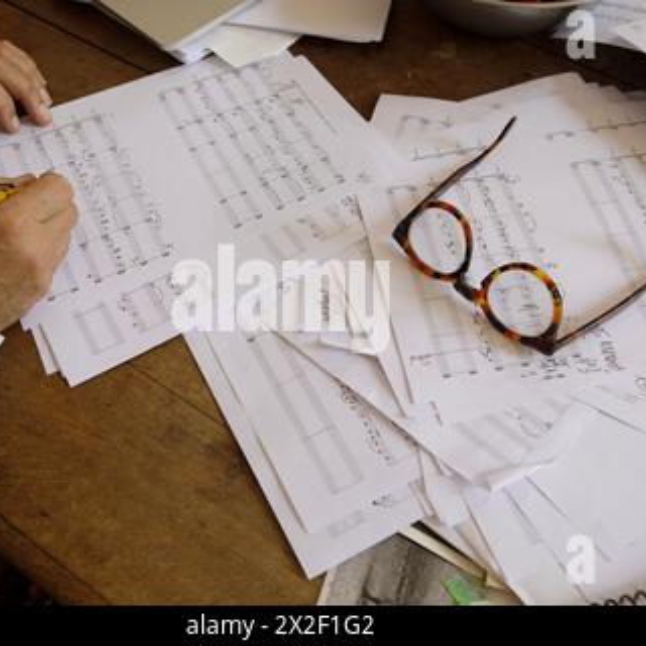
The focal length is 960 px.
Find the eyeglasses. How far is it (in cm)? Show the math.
Position in the image: (505, 283)
Endpoints: (400, 223), (602, 319)
Apparent span = sqrt((602 - 400)**2 + (319 - 223)**2) = 224 px
Real span ~ 16.2 cm
Distance from the camera = focal length * real span / apparent span = 960 * 16.2 / 224 = 69.4 cm
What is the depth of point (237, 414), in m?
0.649
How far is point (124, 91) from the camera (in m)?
0.792
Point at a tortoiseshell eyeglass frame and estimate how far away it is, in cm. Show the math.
Position in the image: (525, 267)
Endpoints: (400, 223), (618, 311)
Apparent span = sqrt((618 - 400)**2 + (311 - 223)**2) = 235 px
Real span ~ 16.2 cm
Distance from the camera = focal length * real span / apparent span = 960 * 16.2 / 235 = 66.2 cm
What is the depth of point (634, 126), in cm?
77.8
